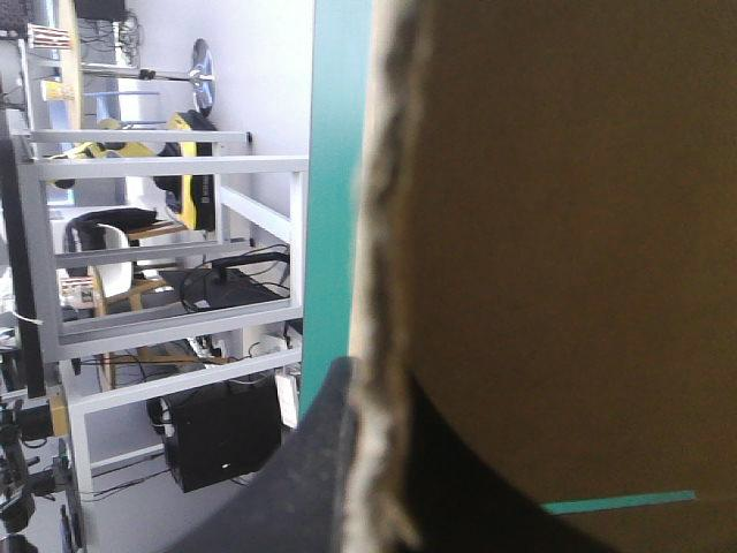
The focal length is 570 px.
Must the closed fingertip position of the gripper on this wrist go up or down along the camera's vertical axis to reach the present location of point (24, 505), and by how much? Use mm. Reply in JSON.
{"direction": "down", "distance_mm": 829}

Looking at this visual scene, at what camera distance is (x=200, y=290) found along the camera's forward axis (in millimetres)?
2308

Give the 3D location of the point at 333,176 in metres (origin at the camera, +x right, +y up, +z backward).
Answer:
(-0.026, 0.059, -0.474)

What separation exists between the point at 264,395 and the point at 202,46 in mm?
1990

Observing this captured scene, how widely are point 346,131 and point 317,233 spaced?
0.105 metres

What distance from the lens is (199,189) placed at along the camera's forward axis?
3.106 m

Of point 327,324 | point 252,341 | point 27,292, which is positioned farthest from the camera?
point 252,341

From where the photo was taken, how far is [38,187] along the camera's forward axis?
5.159 feet

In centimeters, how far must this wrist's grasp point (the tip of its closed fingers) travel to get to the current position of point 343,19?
37.4

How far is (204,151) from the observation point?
3032 millimetres

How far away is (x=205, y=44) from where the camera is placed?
10.377 feet

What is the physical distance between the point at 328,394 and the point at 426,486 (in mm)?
30

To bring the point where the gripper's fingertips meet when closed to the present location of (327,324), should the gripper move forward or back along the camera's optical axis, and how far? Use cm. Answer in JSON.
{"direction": "forward", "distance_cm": 39.2}

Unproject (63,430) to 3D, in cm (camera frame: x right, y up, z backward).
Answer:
(-93.7, -57.0, -179.6)

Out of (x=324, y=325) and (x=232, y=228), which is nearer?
(x=324, y=325)

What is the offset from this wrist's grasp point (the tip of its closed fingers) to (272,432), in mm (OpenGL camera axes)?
(-402, -773, -2368)

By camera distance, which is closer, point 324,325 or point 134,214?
point 324,325

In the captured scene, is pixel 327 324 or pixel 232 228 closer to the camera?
pixel 327 324

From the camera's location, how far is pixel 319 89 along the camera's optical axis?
47.8 centimetres

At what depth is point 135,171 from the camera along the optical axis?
1.702 metres

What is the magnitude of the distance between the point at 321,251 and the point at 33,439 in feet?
5.681

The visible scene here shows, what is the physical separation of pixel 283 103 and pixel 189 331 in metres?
1.064

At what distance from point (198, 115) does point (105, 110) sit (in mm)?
1047

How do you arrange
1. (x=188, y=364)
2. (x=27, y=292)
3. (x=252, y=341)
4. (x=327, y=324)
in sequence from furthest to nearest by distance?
(x=188, y=364) > (x=252, y=341) > (x=27, y=292) > (x=327, y=324)

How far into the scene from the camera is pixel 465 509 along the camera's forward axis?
66 millimetres

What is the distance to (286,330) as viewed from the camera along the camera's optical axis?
2106mm

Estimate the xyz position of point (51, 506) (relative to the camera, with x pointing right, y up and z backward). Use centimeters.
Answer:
(-116.2, -96.0, -213.5)
